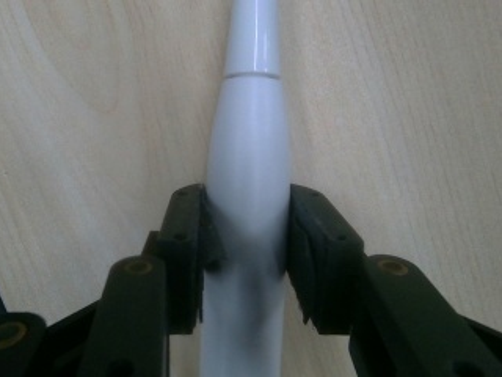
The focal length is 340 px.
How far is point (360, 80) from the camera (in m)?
0.107
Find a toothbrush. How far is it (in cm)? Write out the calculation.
Location: (248, 150)
Opposite edges: (207, 187), (289, 189)
Span in pixels = sqrt((289 - 207)^2 + (189 - 187)^2) = 82 px
True span ≈ 2.1 cm
Depth = focal length * true span / span in pixels = 340 * 2.1 / 82 = 8.7 cm
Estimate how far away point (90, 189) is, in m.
0.117
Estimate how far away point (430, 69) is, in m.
0.105
